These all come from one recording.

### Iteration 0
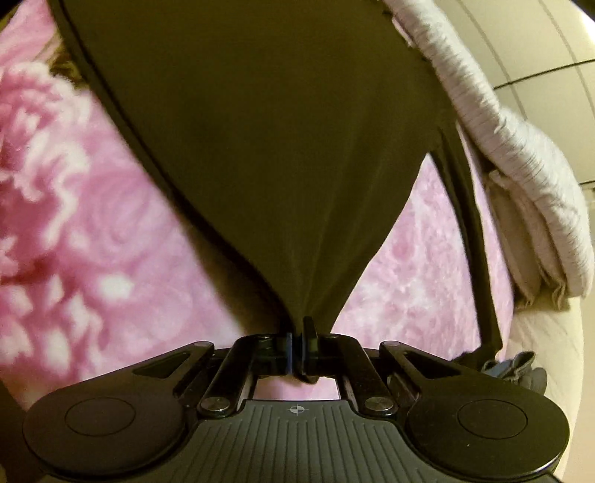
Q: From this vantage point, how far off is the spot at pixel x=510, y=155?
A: ~47.6 cm.
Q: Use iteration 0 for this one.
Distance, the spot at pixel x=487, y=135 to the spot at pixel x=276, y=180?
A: ~66.7 cm.

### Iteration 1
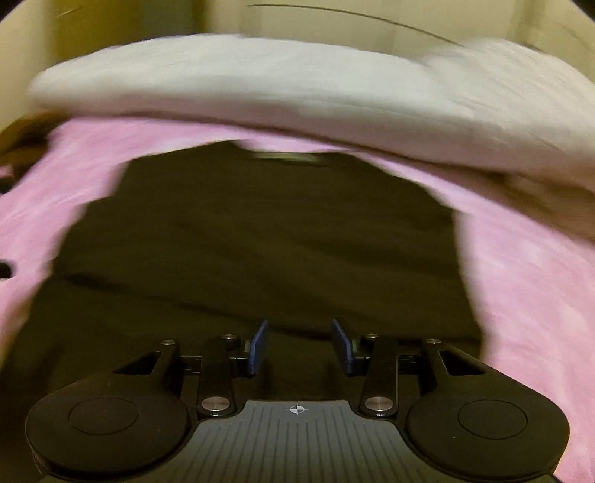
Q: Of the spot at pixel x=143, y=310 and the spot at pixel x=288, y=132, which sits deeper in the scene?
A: The spot at pixel x=288, y=132.
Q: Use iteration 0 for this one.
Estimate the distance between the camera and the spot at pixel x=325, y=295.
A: ~16.8 cm.
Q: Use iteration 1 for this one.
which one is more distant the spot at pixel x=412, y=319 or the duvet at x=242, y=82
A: The duvet at x=242, y=82.

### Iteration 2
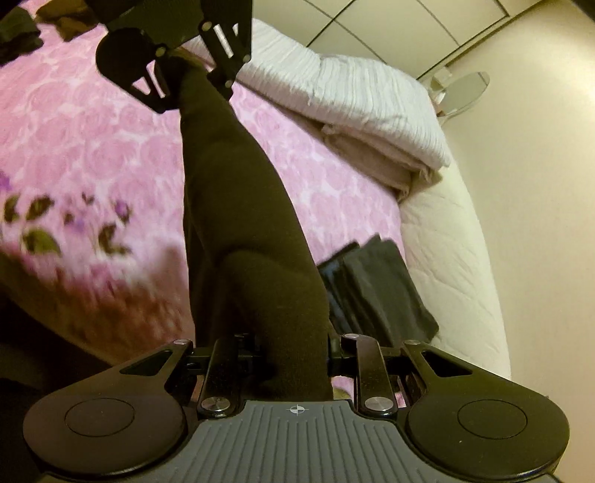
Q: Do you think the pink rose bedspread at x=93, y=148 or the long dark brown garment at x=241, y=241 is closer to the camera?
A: The long dark brown garment.
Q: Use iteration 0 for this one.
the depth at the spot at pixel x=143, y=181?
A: ~13.9 cm.
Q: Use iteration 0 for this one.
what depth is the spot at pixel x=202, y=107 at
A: ~13.9 cm.
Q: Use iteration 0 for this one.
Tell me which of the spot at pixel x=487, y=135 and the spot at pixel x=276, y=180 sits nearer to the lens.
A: The spot at pixel x=276, y=180.
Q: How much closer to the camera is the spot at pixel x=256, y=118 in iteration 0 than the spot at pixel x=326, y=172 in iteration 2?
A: 70.6 cm.
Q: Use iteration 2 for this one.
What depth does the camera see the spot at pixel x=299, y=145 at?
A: ~84.3 cm.
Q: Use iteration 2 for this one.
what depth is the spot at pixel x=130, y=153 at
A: ~46.4 cm.
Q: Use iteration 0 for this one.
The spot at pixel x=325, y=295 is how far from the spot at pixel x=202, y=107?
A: ~13.9 cm.
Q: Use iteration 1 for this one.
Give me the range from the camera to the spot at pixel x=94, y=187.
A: ~33.1 cm.
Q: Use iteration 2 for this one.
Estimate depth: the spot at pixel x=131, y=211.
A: ~42.7 cm.
